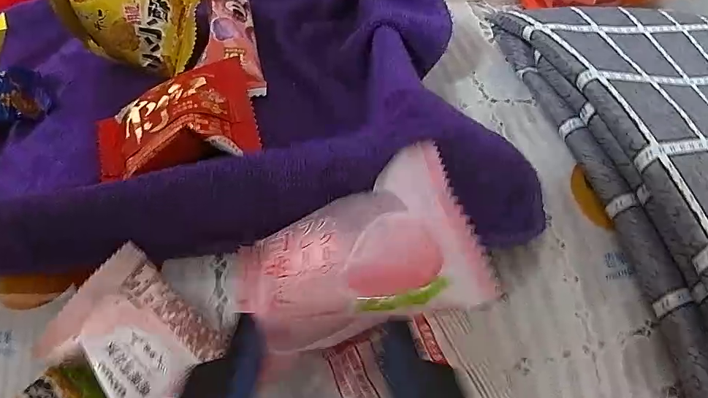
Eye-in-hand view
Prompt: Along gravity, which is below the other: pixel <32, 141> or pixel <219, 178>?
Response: pixel <32, 141>

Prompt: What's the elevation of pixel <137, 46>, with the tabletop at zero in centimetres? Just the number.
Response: 2.6

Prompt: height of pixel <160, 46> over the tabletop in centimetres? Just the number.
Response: 2.3

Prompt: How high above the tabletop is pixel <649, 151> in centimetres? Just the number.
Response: 3.4

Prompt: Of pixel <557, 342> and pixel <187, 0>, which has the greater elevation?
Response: pixel <187, 0>

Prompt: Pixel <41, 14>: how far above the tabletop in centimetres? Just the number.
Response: 2.6

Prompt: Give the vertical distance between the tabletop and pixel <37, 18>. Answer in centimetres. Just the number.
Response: 2.5

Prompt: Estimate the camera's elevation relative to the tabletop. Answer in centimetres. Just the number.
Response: 13.5

